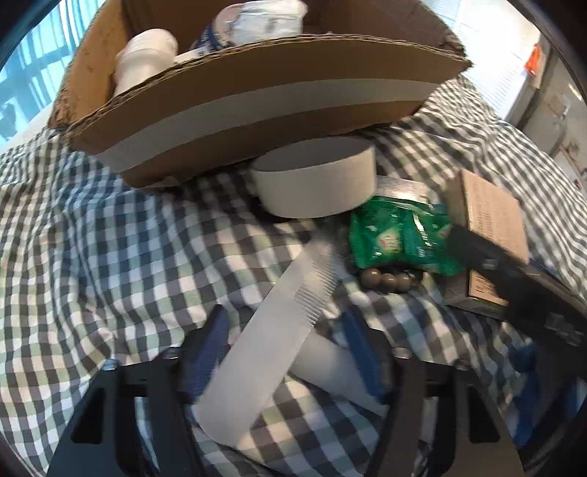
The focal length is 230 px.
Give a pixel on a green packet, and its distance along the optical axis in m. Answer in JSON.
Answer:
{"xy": [396, 235], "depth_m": 0.111}

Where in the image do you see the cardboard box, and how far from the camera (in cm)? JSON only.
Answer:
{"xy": [257, 95], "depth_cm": 8.8}

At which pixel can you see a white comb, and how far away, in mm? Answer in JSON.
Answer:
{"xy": [279, 330], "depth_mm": 101}

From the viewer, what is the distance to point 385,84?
10.1cm

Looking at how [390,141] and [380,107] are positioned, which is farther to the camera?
[390,141]

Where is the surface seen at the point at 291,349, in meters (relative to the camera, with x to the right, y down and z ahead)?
(0.003, 0.045, 0.097)

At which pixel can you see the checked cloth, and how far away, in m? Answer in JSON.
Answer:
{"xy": [92, 239], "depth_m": 0.123}

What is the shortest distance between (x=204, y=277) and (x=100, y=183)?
15.3 centimetres

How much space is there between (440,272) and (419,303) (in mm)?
23

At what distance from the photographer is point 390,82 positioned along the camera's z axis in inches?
3.94

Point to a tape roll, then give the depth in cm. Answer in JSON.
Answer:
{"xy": [316, 180], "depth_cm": 10.5}

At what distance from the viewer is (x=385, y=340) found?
0.080 metres

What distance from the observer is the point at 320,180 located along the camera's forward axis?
10.5 cm

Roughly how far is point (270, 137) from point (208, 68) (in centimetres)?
7.5

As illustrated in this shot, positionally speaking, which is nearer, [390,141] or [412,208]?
[412,208]

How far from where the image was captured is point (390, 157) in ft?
0.527

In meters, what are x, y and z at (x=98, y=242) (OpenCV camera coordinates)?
(-0.137, -0.007, 0.123)

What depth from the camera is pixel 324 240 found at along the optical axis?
124 millimetres

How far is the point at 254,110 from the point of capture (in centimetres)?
9.9

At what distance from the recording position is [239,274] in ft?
0.373

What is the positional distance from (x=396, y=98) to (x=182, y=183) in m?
0.172
